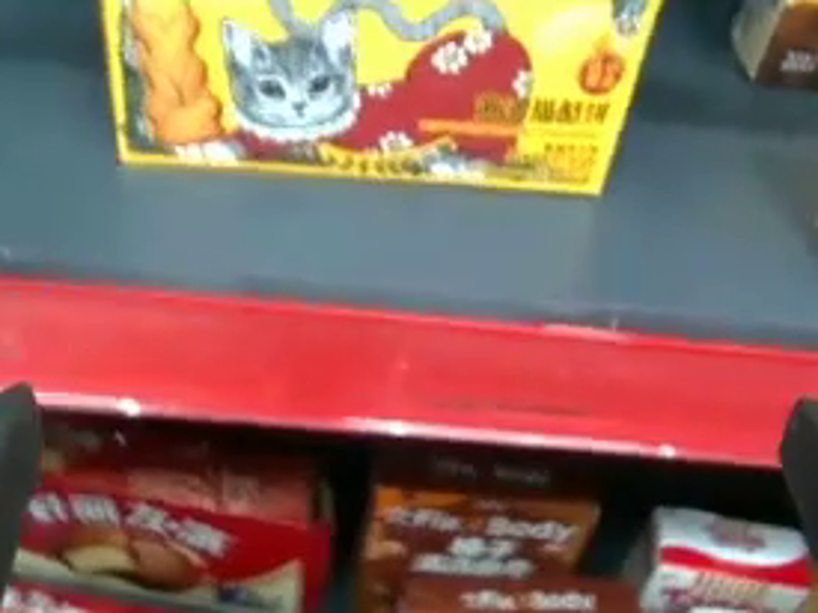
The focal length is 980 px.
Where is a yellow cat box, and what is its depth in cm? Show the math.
Location: (370, 37)
Edge pixels: (105, 56), (643, 56)
Apparent size = 643 - 105 = 538 px
Physical size ≈ 18.5 cm
Distance from the camera = focal length * physical size / apparent size = 980 * 18.5 / 538 = 33.7 cm
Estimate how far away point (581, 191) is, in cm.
38.1
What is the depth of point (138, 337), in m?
0.320
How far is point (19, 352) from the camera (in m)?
0.316
